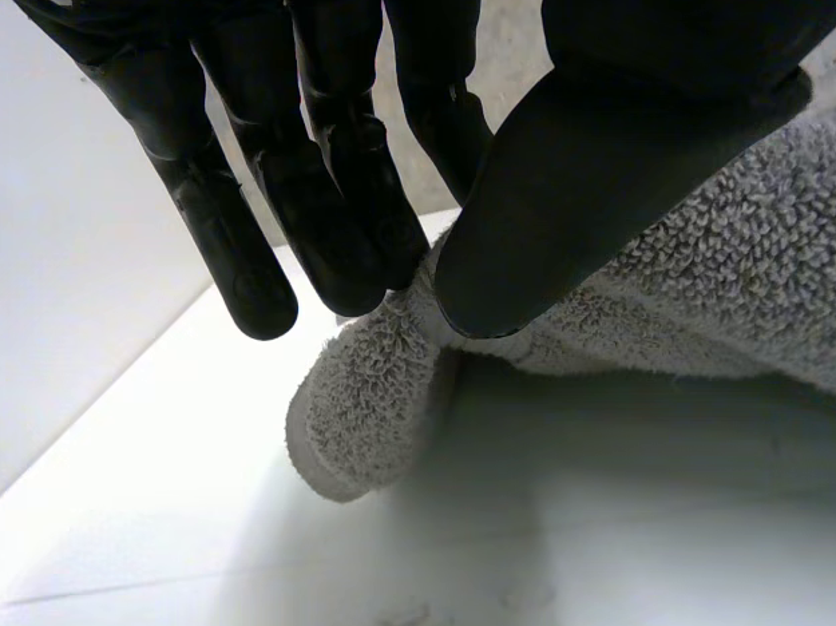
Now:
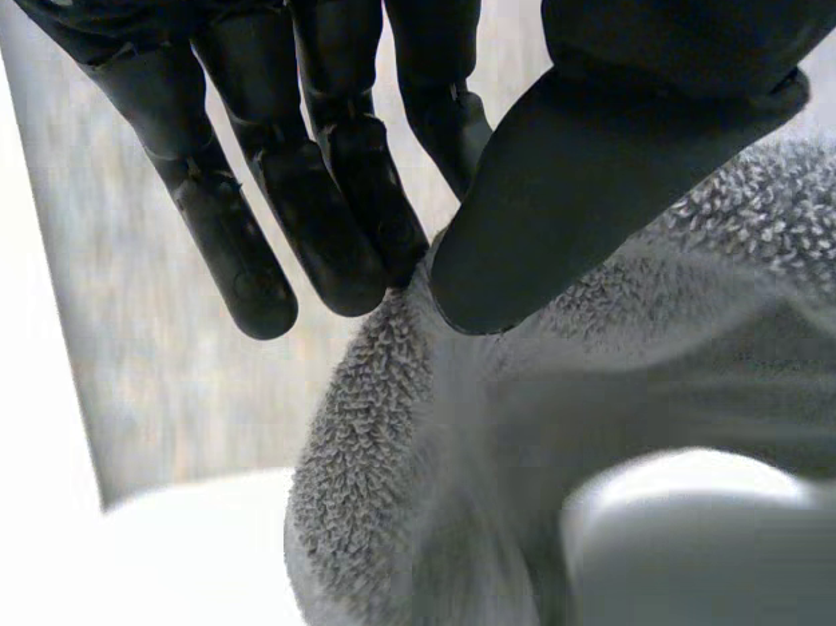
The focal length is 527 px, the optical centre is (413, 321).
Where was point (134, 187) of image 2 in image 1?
out of view
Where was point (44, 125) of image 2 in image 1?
out of view
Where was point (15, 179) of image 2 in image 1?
out of view
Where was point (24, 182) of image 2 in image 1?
out of view
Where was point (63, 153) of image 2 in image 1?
out of view
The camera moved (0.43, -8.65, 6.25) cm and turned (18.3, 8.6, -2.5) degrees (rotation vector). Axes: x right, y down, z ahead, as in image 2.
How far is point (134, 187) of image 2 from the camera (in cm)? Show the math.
In image 1: out of view, so can't triangulate
Estimated depth ≈ 57.5 cm
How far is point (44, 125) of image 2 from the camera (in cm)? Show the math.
In image 1: out of view, so can't triangulate
Estimated depth ≈ 55.5 cm
